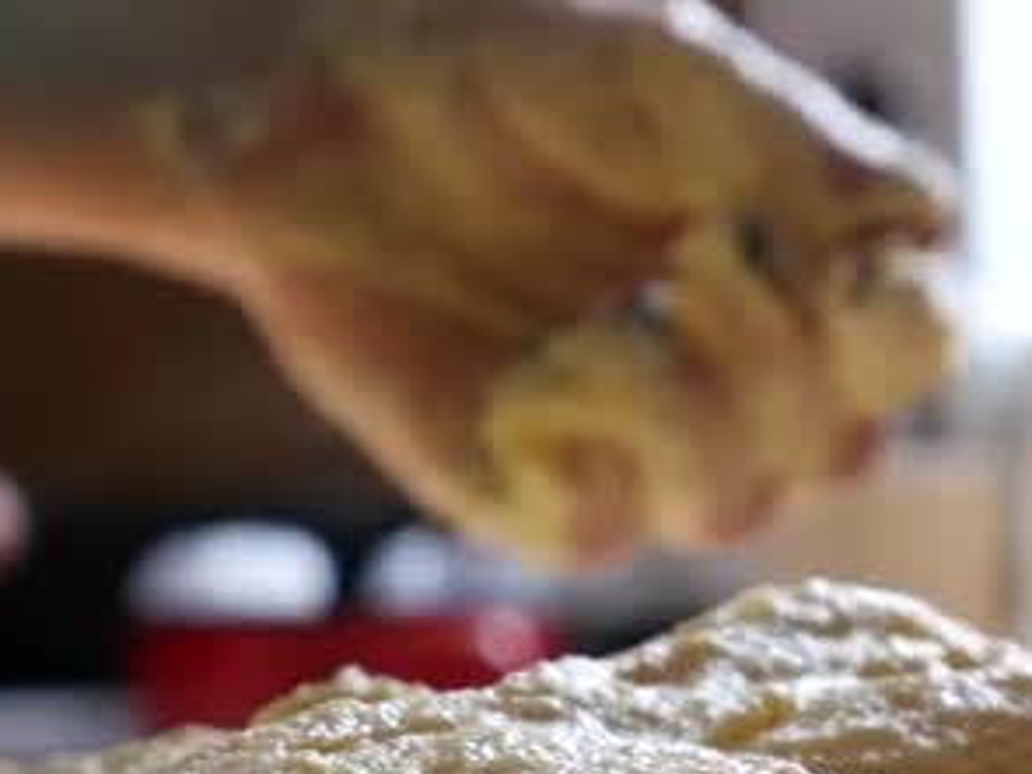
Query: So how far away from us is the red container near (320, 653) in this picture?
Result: 1231 mm.
